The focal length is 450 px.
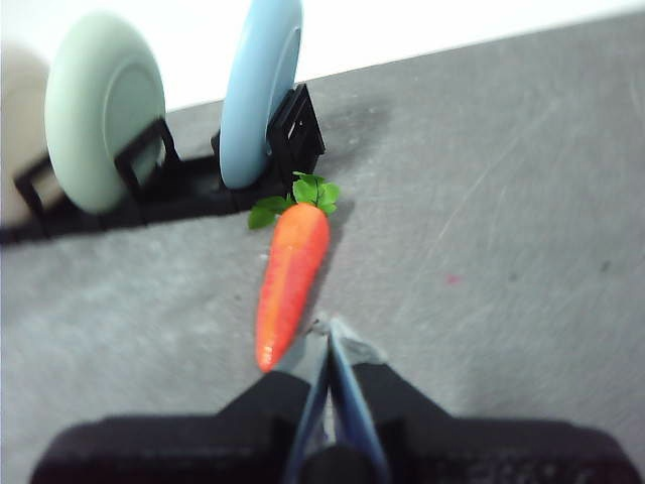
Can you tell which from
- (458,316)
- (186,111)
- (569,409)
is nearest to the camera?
(569,409)

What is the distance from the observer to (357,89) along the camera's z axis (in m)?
0.650

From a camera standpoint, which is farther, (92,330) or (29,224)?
(29,224)

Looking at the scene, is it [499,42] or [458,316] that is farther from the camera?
[499,42]

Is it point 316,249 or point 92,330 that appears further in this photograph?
point 92,330

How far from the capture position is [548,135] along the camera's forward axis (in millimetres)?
411

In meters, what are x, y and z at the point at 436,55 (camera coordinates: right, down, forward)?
(0.157, -0.273, 0.674)

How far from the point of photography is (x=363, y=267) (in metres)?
0.336

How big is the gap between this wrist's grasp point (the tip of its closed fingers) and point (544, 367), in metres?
0.154

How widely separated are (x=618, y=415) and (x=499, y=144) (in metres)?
0.276

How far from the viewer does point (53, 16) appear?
0.733 m

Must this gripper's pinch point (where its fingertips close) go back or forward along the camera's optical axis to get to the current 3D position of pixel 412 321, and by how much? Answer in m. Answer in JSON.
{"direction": "forward", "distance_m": 0.149}

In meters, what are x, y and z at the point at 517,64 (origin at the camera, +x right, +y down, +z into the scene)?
(0.231, -0.219, 0.566)

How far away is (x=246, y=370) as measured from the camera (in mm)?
286

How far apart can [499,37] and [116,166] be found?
550mm

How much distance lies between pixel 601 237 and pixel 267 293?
0.220m

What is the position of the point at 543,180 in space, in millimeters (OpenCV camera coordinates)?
(168, -47, 360)

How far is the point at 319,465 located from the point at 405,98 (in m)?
0.557

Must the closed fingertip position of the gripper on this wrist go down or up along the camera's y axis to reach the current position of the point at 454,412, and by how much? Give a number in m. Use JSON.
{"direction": "down", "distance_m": 0.060}

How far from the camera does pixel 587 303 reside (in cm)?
25.9

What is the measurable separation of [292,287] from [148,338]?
0.393ft

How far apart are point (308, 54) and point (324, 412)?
2.286ft

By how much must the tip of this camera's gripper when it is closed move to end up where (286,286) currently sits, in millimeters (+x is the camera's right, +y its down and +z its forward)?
(-29, 5, 169)

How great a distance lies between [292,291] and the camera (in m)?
0.302

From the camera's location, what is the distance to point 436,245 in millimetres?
333

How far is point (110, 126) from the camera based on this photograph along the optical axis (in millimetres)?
420

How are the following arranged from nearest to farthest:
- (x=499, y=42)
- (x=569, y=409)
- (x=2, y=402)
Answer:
(x=569, y=409) < (x=2, y=402) < (x=499, y=42)
